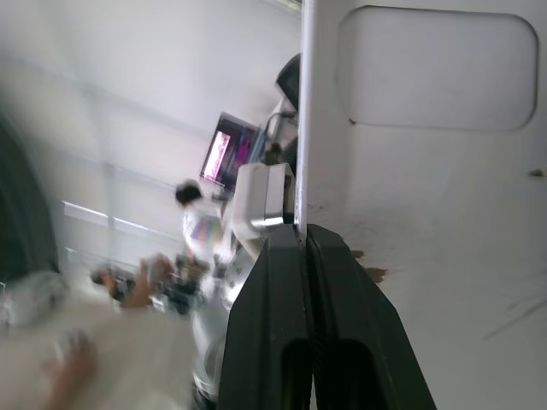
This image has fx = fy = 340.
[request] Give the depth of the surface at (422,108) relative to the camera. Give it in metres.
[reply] 0.114 m
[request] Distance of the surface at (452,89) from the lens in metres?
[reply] 0.115 m
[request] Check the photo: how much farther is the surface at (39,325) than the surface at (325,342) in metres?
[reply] 0.952 m
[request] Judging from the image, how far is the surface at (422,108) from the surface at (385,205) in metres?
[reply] 0.036 m
